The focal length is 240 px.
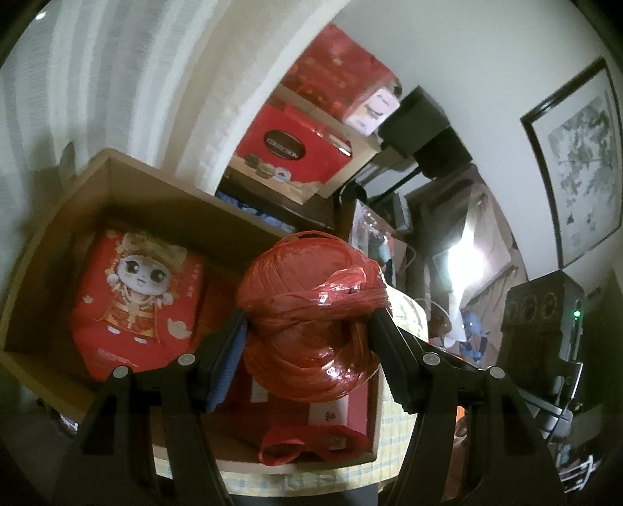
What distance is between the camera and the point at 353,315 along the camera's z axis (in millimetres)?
111

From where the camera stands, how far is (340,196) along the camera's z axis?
992mm

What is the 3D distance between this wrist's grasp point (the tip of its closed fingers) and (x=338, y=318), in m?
0.025

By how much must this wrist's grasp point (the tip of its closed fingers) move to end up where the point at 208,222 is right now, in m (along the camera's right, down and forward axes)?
(-0.105, -0.065, 0.105)

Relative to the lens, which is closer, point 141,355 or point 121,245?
point 141,355

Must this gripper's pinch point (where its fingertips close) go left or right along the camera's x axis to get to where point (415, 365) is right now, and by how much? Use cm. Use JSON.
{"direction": "right", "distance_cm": 3.7}

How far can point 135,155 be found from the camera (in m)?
0.215

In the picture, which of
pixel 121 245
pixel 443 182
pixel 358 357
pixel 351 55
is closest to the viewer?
pixel 358 357

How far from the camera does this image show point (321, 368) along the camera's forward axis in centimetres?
10.7

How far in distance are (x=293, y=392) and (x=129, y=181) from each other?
0.803 ft

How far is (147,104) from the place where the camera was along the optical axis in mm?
166

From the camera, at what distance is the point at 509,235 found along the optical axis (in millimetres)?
1056

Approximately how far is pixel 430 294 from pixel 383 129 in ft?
1.944

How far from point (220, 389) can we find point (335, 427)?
0.163 m

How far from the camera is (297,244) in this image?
0.127 metres

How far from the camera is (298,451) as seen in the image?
146 millimetres

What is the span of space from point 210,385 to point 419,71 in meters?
1.062

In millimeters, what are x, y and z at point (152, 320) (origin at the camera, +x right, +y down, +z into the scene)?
(-163, 73, 203)

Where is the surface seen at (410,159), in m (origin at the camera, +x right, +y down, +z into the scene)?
(0.481, -0.437, 1.015)

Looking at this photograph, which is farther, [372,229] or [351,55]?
[372,229]

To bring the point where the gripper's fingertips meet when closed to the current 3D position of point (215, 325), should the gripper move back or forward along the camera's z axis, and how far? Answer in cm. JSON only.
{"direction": "forward", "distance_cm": 11.1}

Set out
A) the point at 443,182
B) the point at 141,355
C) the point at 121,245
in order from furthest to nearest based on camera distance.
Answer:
the point at 443,182 > the point at 121,245 > the point at 141,355

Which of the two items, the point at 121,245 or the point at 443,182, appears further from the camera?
the point at 443,182

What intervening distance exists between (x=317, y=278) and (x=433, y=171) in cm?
96.7

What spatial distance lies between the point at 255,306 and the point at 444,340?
1130 mm

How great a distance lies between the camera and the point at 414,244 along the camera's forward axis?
3.219ft

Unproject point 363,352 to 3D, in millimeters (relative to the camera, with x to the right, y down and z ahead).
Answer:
(27, 51, 112)
